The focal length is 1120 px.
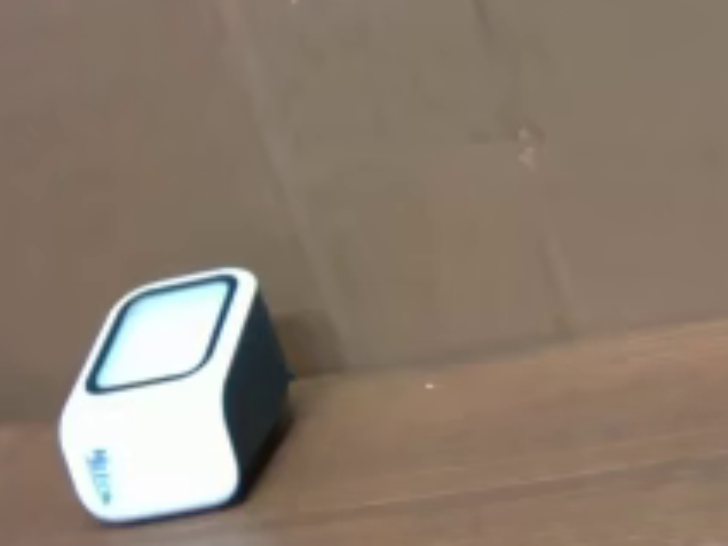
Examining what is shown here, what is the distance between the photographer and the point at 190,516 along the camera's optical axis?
0.589 metres

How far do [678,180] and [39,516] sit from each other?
1.296 ft

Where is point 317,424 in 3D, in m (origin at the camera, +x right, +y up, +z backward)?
(-0.024, -0.087, -0.651)

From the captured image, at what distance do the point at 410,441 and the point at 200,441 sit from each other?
10.3cm

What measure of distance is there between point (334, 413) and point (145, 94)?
0.214 m

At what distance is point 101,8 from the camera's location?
0.684 meters

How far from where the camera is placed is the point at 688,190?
59.1 cm

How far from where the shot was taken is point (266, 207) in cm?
69.3

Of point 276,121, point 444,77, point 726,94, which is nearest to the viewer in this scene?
point 726,94

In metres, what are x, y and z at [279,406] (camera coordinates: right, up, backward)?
(-0.045, -0.077, -0.656)

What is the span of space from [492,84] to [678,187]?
114mm

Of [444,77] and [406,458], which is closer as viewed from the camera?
[406,458]

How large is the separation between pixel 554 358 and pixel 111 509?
0.245 metres

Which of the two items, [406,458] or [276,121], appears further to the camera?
[276,121]

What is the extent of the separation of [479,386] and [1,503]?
0.937ft

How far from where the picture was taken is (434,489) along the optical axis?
53.0 cm

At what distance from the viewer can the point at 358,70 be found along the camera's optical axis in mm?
638

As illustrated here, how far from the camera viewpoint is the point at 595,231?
619 millimetres

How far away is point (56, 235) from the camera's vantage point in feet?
2.487

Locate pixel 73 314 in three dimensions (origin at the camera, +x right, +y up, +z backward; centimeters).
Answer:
(-18.1, -2.9, -77.8)

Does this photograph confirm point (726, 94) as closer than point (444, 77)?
Yes

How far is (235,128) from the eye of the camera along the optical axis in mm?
681

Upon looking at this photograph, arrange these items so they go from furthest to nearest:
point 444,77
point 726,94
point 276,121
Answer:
point 276,121
point 444,77
point 726,94
